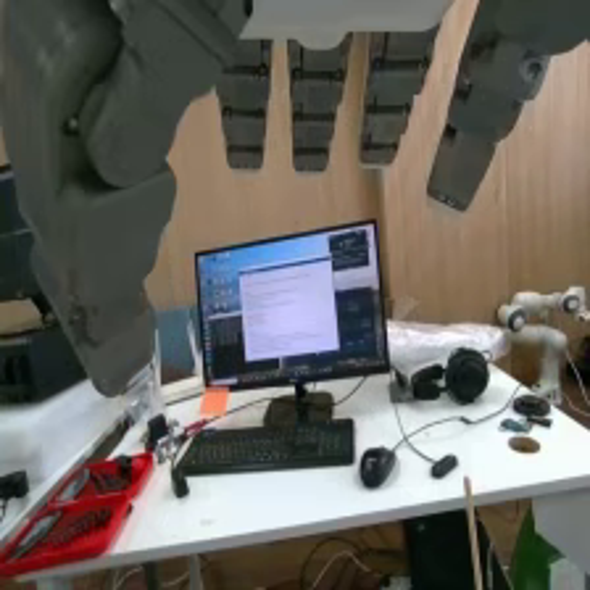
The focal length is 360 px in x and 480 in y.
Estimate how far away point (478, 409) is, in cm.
92.8
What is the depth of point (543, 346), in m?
2.378
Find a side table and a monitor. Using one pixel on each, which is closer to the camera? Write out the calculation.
Side table: at (277, 507), depth ≈ 72.2 cm
Monitor: at (293, 309), depth ≈ 103.5 cm
Depths: 72.2 < 103.5
Closer to the camera: side table
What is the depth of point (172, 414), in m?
1.203
